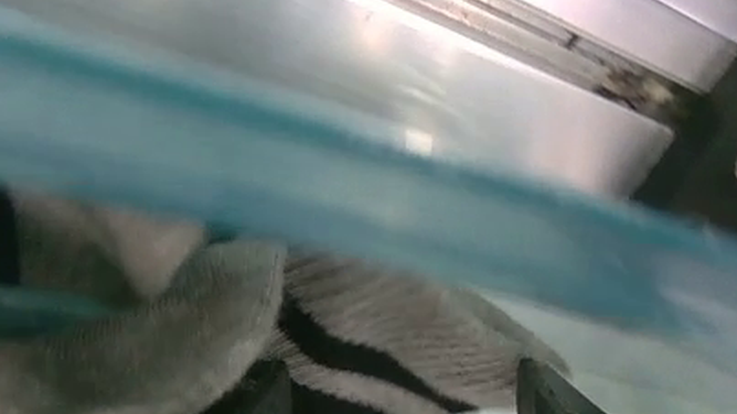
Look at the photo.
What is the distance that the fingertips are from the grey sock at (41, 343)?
6.5cm
